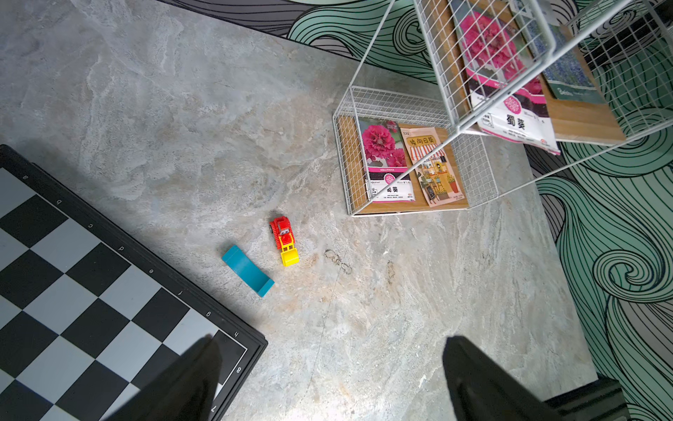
Operator: A stop to keep the red-yellow toy vehicle from being shoved away by the gripper should go on which side of the red-yellow toy vehicle, right or left, in the camera's view?
Robot: left
Operator: Scanning sideways across the image, starting from which edge, left or right, would the chessboard at pixel (x=103, y=314) turn up later?
Robot: right
Operator: If the chessboard at pixel (x=103, y=314) were slid straight up to the top edge of the photo, would it still be in the right half?
Robot: no
Operator: Is a leftward sweep from the image centre the one that risks meeting the blue block at pixel (x=235, y=258)?
Robot: yes
